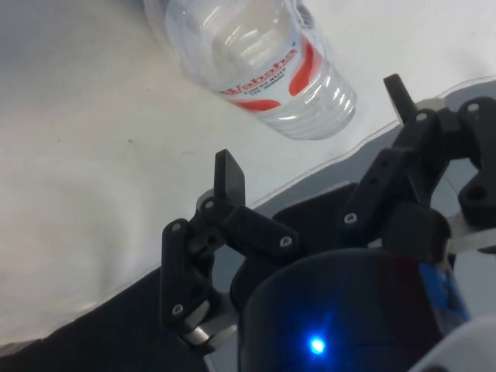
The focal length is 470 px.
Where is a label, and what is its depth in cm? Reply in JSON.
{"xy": [260, 92], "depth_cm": 23.4}
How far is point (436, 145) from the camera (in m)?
0.171
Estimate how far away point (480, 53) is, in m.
0.520
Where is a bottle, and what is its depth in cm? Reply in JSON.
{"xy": [257, 53], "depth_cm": 20.6}
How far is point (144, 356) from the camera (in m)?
1.127
